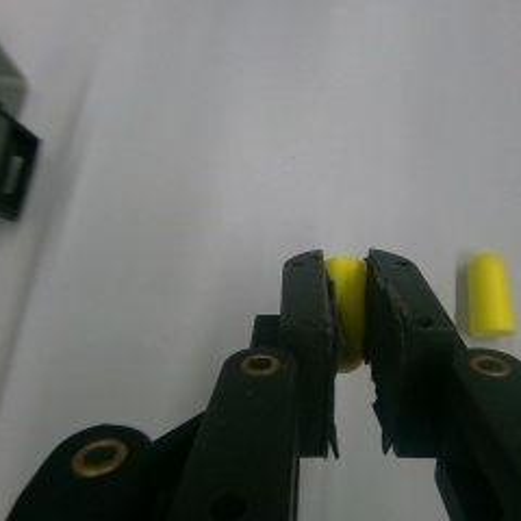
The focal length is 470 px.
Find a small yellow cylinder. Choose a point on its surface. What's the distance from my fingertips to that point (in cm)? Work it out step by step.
Where the fingertips would meet: pixel (344, 292), depth ≈ 11.4 cm
Small yellow cylinder: pixel (344, 296), depth ≈ 9.5 cm
Ahead = object depth - fingertip depth = 9.5 - 11.4 = -1.9 cm
Right of the fingertips ≈ -0.2 cm
Down from the fingertips ≈ 0.0 cm
Total distance = √(ahead² + right² + down²) = √((-1.9)² + (-0.2)² + 0.0²) = 1.9 cm
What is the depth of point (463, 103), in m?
0.167
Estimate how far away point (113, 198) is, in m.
0.149
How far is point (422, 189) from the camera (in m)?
0.156
